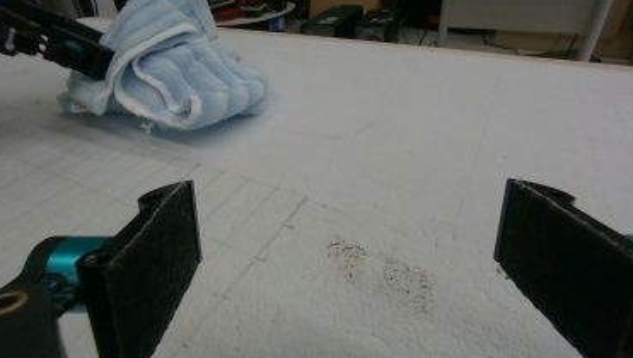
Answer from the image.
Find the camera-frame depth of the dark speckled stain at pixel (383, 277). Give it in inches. about 6.1 in
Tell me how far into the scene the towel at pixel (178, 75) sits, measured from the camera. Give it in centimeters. about 25.9 cm
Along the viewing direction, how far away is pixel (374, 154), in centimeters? about 23.2 cm
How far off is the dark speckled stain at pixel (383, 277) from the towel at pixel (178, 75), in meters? about 0.198 m
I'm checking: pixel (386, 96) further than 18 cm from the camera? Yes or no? yes
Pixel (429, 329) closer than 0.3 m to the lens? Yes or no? yes
